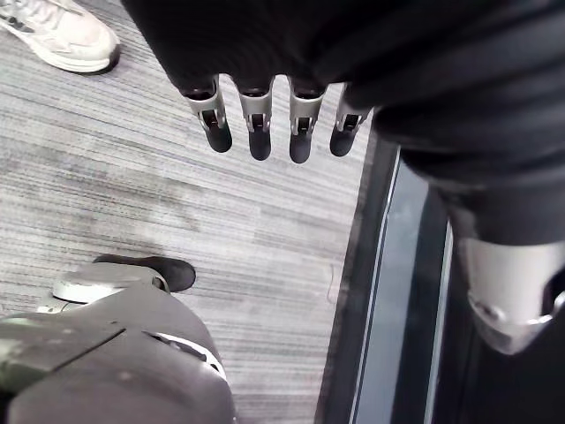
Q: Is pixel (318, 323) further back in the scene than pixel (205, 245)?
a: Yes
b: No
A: a
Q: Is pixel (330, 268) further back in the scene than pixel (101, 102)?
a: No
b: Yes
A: b
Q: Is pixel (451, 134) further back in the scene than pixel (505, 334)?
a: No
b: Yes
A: a
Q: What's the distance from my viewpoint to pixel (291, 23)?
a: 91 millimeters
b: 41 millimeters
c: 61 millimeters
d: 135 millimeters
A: c
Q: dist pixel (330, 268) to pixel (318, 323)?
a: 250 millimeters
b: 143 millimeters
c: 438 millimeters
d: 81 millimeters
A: b
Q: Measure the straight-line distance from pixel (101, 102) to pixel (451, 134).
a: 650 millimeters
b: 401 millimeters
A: a
